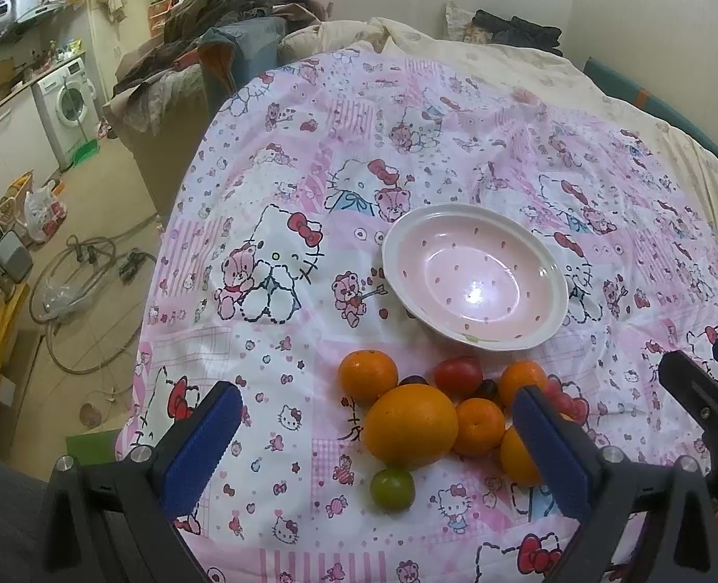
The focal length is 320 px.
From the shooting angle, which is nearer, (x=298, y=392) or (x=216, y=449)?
(x=216, y=449)

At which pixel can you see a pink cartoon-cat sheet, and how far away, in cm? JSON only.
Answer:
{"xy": [280, 179], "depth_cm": 36.4}

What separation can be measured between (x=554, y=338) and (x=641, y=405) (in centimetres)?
12.2

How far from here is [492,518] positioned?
170 mm

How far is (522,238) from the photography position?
34.3cm

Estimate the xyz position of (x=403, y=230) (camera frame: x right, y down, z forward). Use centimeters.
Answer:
(4.7, -6.5, 33.5)

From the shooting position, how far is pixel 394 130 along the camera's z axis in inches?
19.76

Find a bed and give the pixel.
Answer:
(660,133)

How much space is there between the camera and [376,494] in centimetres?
17.5

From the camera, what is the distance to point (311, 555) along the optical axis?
0.502 feet

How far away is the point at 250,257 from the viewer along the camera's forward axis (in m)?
0.290

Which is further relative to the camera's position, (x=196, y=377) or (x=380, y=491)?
(x=196, y=377)

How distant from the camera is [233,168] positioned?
0.397 meters

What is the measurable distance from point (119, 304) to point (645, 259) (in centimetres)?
133.5

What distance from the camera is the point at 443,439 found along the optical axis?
0.183 meters

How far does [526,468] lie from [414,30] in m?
1.163

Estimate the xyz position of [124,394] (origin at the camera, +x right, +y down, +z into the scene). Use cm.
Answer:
(-66.3, 28.4, 68.8)

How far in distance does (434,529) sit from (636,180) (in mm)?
778

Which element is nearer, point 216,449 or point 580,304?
point 216,449

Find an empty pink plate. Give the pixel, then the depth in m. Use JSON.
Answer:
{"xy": [476, 278], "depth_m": 0.324}
